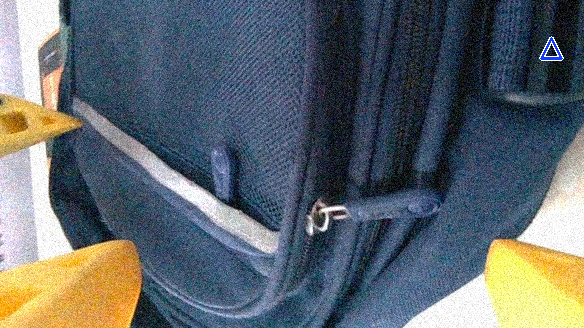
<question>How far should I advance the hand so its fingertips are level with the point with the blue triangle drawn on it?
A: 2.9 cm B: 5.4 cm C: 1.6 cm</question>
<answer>A</answer>
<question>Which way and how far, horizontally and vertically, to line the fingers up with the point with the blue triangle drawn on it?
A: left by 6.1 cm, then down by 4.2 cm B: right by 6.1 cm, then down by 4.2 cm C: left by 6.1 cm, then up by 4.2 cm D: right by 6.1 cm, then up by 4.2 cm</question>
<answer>D</answer>
